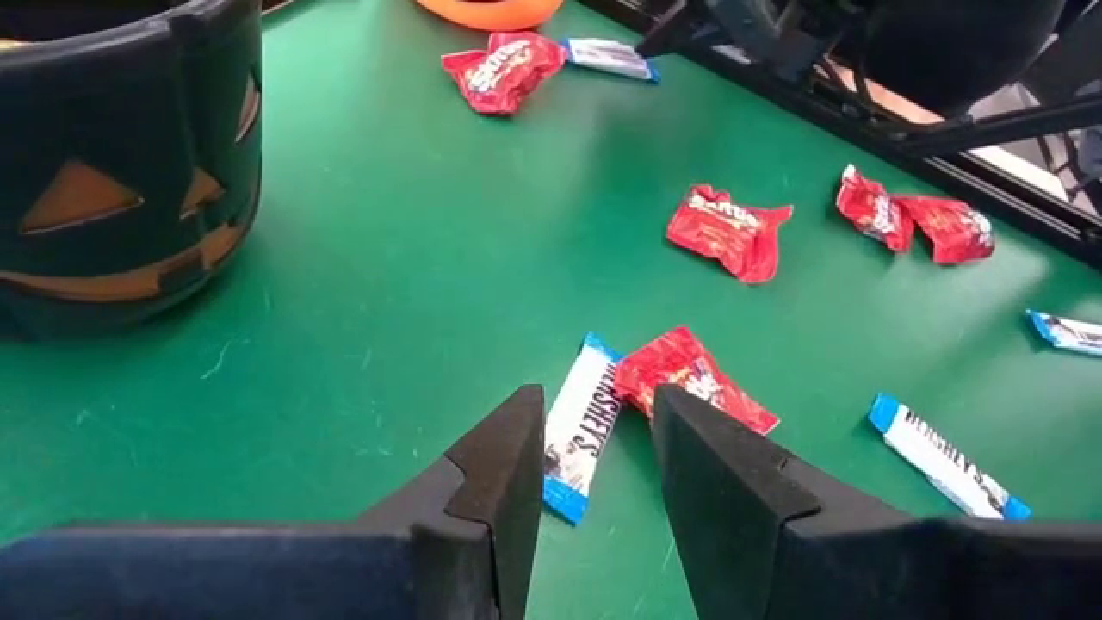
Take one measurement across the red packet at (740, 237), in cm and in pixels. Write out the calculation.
True span ≈ 7.3 cm
Opposite edges: (673, 219), (779, 248)
Span in pixels = sqrt((779 - 673)^2 + (248 - 219)^2) = 110 px
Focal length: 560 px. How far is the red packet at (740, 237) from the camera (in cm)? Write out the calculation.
Distance from the camera = focal length * true span / span in pixels = 560 * 7.3 / 110 = 37.2 cm
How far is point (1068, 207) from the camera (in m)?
0.553
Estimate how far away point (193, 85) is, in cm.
16.0
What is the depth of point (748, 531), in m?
0.067
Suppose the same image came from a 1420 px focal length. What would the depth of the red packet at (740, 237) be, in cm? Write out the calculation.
Distance from the camera = focal length * true span / span in pixels = 1420 * 7.3 / 110 = 94.2 cm
